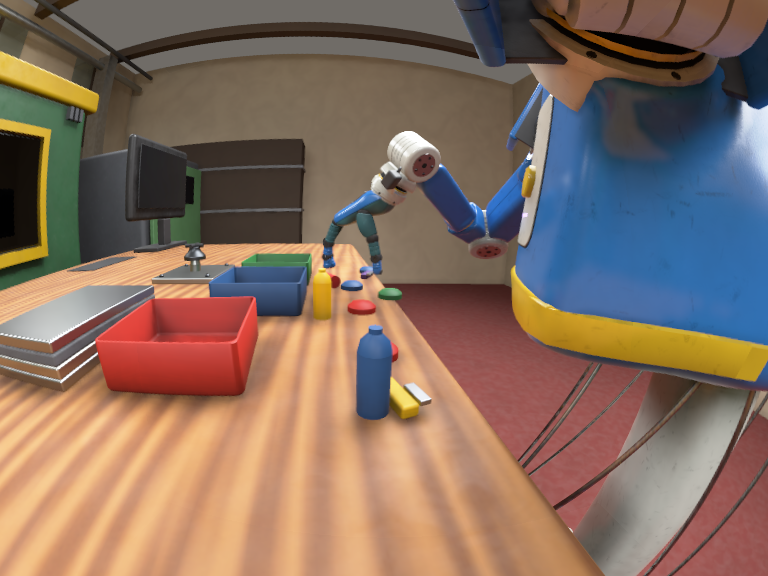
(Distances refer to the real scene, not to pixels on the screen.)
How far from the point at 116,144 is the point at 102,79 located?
3.664 feet

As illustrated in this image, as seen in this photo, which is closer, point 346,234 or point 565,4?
point 565,4

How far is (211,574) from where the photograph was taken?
0.279 ft

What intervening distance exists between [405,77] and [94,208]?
4033mm

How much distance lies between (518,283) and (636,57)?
0.18 metres

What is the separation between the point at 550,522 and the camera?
0.12 meters

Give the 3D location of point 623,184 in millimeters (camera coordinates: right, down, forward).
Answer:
(126, -55, 128)

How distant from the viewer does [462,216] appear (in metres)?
0.62

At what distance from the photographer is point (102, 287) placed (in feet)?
1.11

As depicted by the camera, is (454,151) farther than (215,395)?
Yes

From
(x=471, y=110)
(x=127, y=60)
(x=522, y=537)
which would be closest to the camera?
(x=522, y=537)

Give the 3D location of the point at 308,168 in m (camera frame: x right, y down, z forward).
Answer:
(-0.973, -1.541, 3.822)

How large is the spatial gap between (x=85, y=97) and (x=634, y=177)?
255.4 centimetres

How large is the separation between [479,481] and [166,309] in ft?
1.22

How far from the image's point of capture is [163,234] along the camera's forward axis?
1.20m

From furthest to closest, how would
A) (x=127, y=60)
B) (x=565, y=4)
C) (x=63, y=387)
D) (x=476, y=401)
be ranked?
1. (x=127, y=60)
2. (x=476, y=401)
3. (x=63, y=387)
4. (x=565, y=4)

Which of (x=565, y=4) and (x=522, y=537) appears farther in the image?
(x=522, y=537)

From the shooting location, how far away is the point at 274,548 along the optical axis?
108mm

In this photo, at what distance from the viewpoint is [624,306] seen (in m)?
0.14

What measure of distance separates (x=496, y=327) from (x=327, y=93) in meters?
3.53

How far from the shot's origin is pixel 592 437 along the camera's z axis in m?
1.19

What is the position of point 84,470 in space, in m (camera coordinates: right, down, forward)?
(-0.190, 0.116, 0.112)

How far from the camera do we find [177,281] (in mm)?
589
